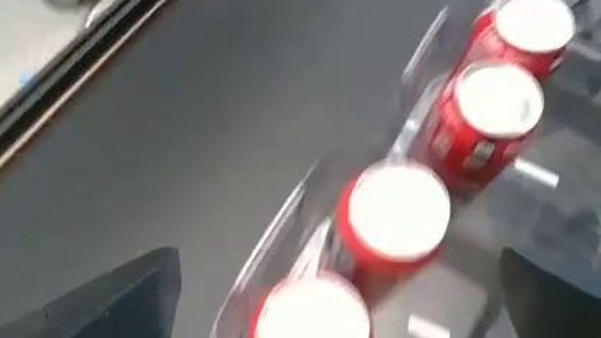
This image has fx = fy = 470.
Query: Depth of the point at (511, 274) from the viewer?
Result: ~10.2 centimetres
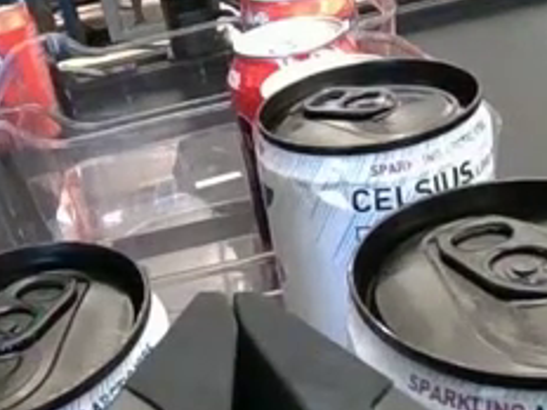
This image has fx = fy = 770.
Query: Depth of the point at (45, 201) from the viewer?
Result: ~44.1 centimetres
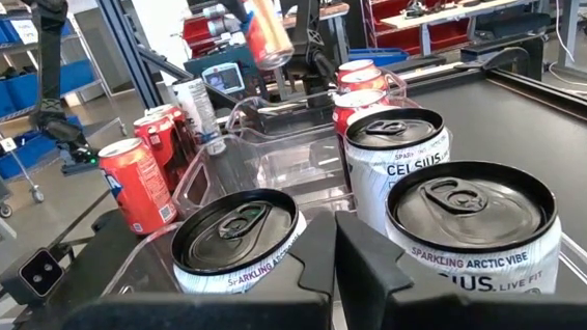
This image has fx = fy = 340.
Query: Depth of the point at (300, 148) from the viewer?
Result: ~50.6 centimetres
